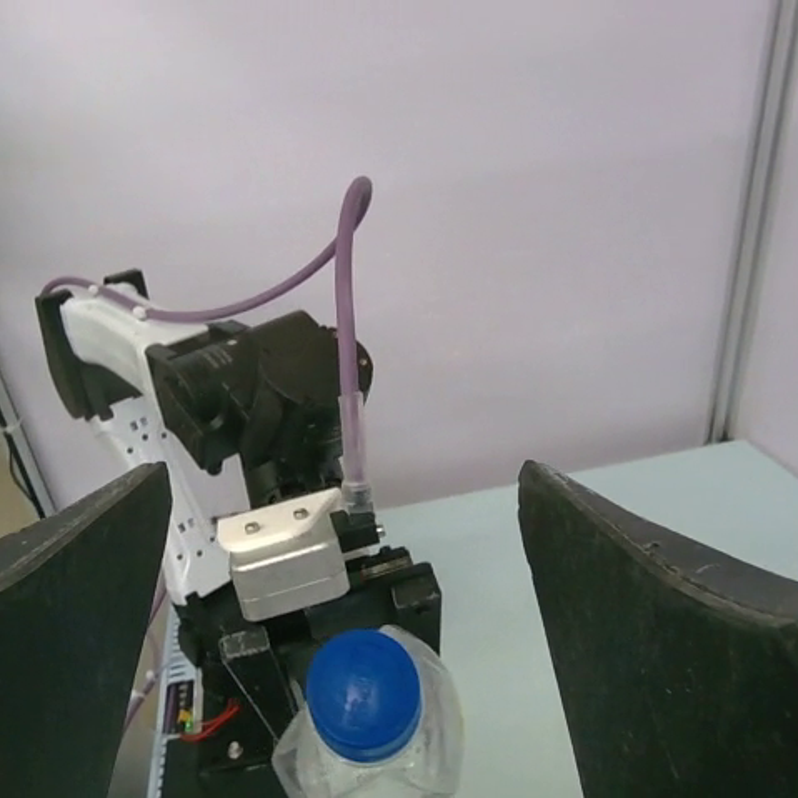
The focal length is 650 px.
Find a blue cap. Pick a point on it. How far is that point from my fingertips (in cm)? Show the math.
Where the fingertips would meet: at (342, 476), depth ≈ 14.9 cm
Blue cap: at (364, 688), depth ≈ 16.6 cm
Forward = object depth − fingertip depth = 16.6 − 14.9 = 1.7 cm
Right of the fingertips ≈ 0.5 cm
Down from the fingertips ≈ 5.6 cm
Total distance = √(forward² + right² + down²) = √(1.7² + 0.5² + 5.6²) = 5.9 cm
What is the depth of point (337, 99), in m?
0.741
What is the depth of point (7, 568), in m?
0.086
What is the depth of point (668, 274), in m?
0.908
